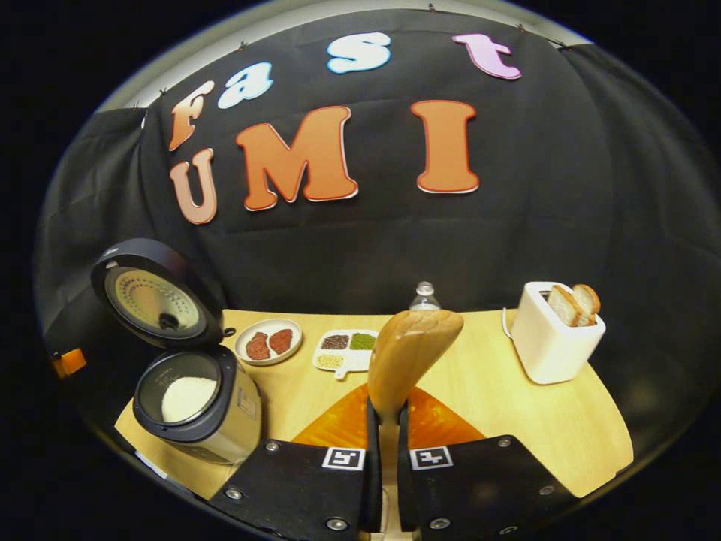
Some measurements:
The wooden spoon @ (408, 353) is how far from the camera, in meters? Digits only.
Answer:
0.089
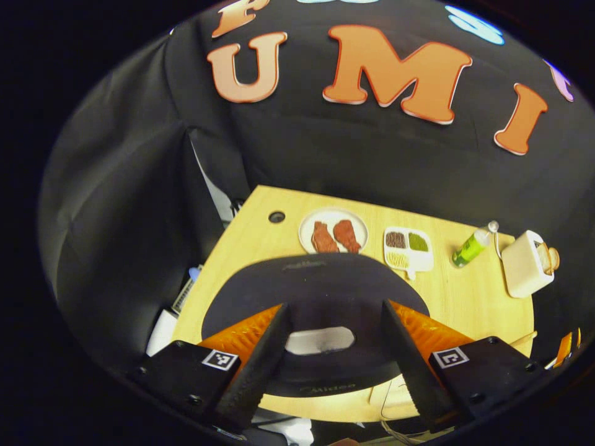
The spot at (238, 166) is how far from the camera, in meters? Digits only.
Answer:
0.939
